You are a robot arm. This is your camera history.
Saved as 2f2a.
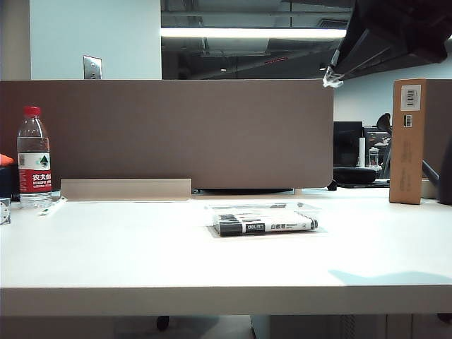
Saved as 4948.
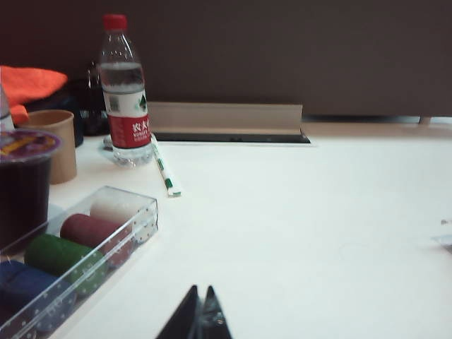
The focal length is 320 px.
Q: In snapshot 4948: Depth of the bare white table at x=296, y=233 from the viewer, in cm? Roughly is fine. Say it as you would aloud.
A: Thirty-eight centimetres.
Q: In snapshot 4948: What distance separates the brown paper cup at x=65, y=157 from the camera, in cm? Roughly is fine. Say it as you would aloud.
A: Forty-seven centimetres.
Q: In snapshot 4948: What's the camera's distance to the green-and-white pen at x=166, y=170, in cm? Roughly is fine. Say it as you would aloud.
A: Fifty-one centimetres.
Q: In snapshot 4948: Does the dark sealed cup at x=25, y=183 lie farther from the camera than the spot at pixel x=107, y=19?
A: No.
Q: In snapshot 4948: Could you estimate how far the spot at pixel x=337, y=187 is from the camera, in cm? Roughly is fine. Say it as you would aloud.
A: Forty-nine centimetres.
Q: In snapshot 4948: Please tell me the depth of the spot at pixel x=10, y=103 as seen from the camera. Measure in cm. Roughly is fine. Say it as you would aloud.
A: Forty-eight centimetres.
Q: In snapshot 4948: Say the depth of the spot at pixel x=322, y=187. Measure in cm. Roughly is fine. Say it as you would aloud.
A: Forty-nine centimetres.
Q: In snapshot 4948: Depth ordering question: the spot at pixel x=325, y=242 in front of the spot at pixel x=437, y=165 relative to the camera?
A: Yes.
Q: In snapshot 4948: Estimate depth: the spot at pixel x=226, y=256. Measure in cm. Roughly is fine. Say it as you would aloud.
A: Thirty-four centimetres.
